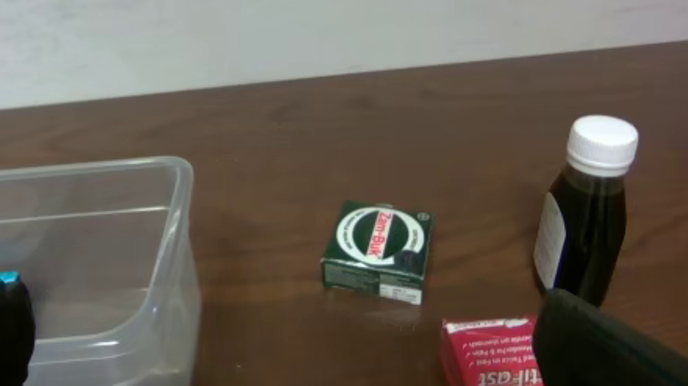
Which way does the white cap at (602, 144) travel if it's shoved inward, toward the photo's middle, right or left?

left

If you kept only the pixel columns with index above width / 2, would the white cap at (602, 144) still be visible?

yes

